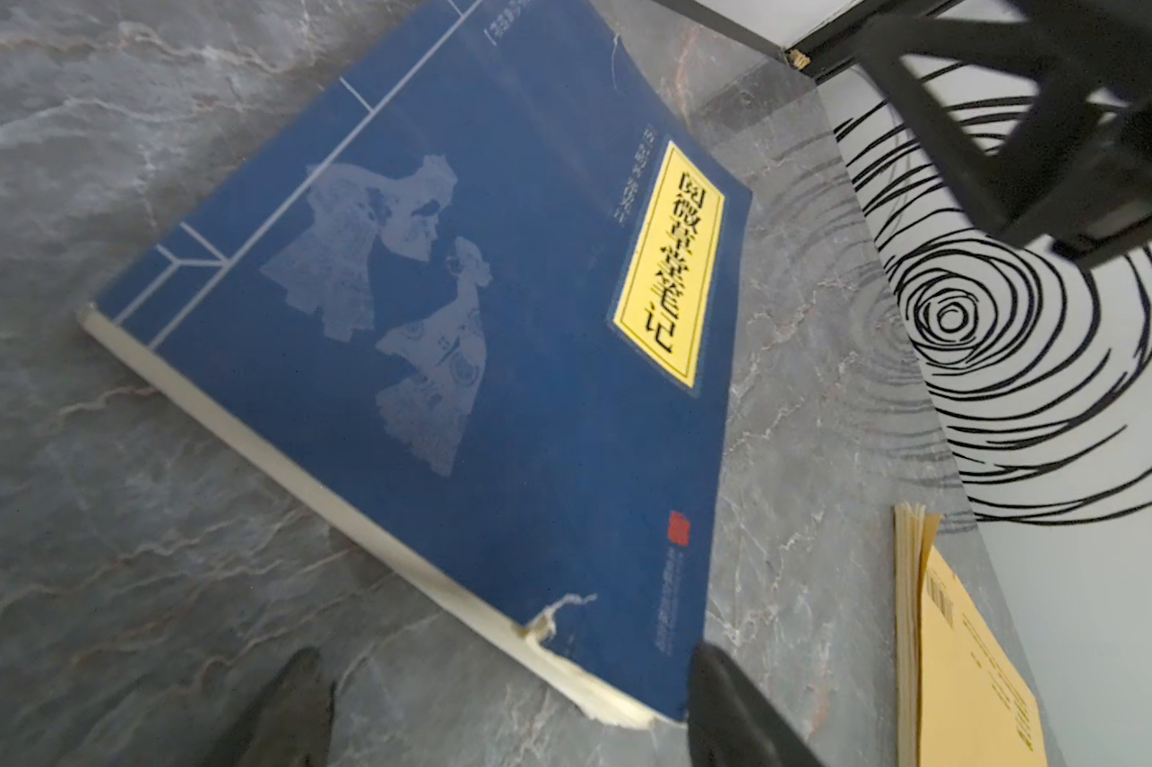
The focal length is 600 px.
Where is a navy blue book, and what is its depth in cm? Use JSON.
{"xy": [437, 310], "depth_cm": 12.9}
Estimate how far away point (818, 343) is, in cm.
30.0
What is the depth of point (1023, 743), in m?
0.325
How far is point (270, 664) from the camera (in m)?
0.097
